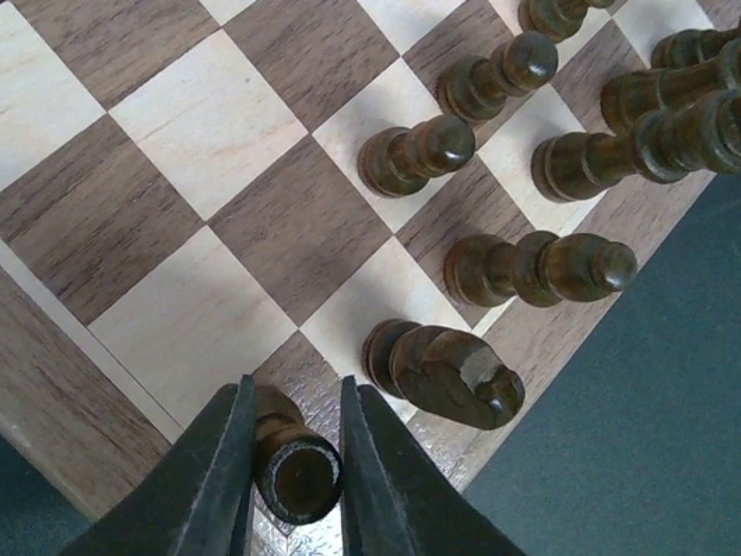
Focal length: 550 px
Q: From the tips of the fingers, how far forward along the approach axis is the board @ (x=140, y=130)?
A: 36 mm
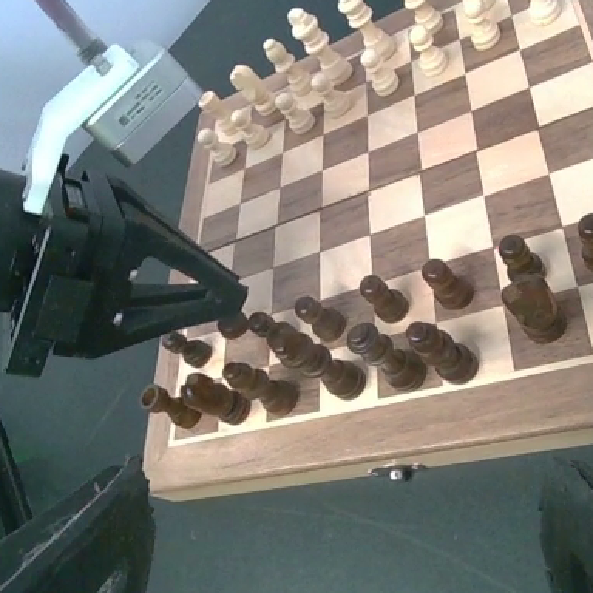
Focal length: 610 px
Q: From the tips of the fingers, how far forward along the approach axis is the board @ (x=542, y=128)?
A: 215 mm
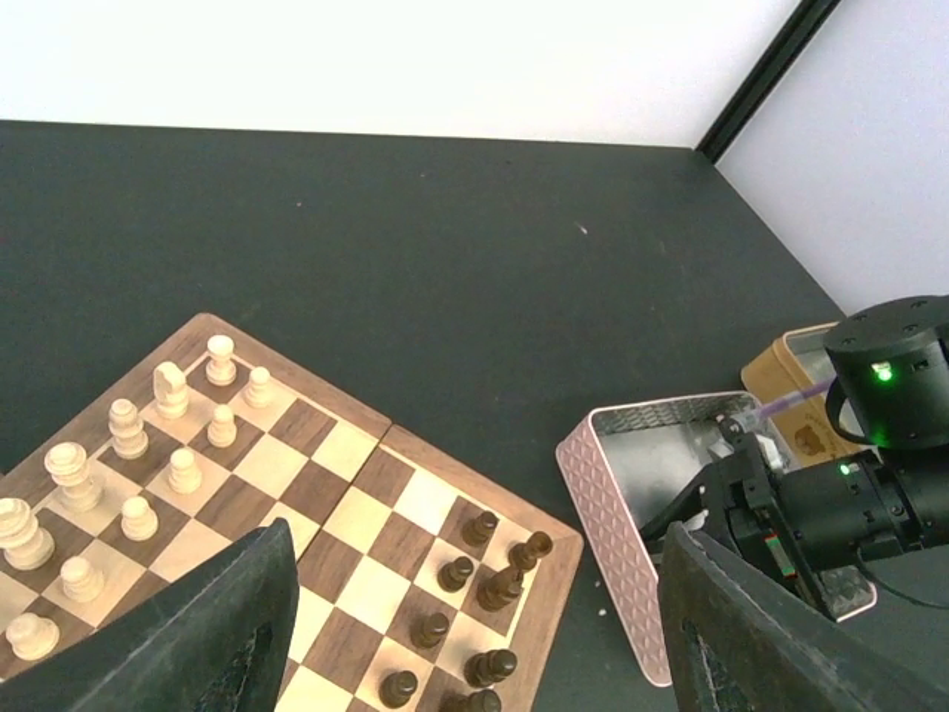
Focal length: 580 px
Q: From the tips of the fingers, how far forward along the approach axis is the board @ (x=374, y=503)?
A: 194 mm
